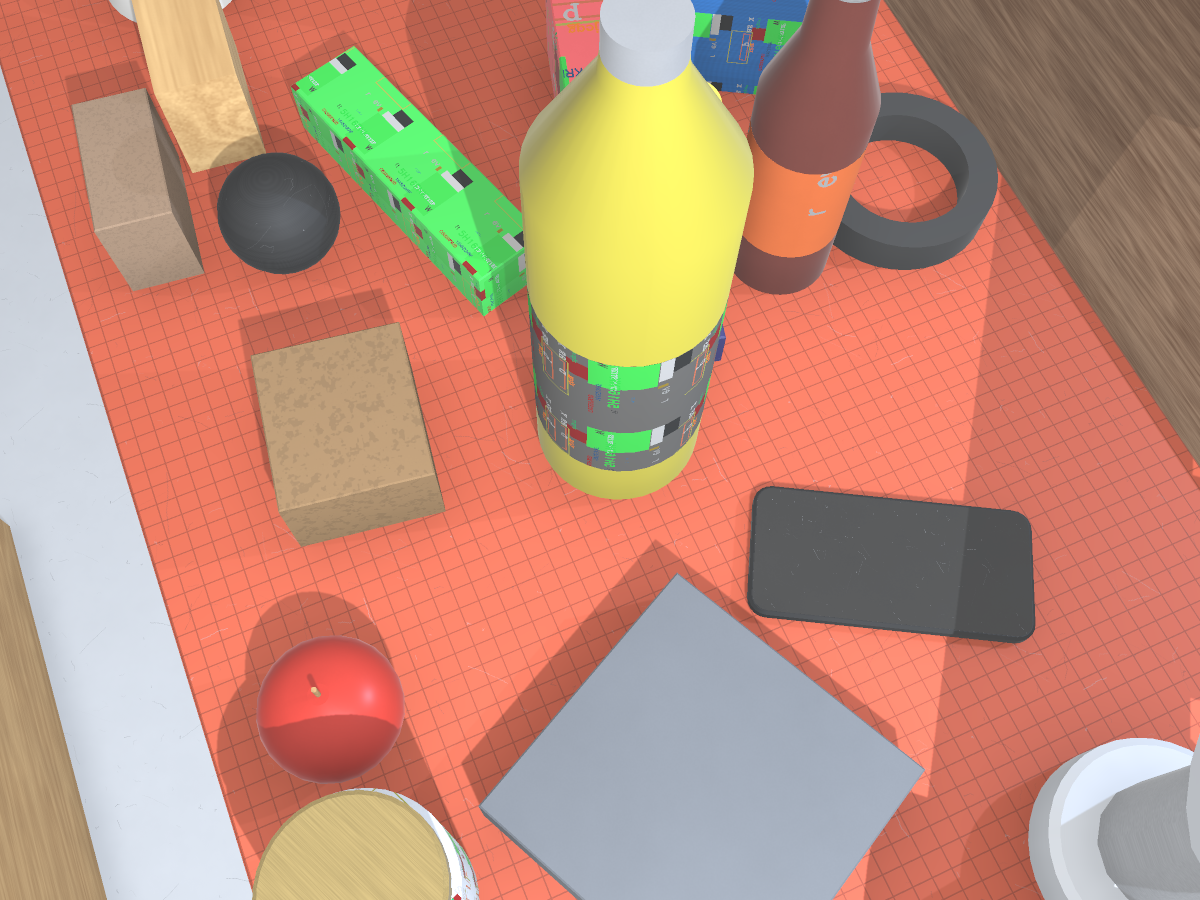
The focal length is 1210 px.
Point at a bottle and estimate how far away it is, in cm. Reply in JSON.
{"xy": [630, 251], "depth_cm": 43.1}
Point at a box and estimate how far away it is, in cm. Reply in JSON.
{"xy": [346, 434], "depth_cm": 60.3}
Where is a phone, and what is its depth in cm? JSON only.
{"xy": [891, 564], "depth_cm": 62.9}
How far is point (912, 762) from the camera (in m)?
0.558
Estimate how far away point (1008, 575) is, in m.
0.627
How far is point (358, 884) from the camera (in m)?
0.458
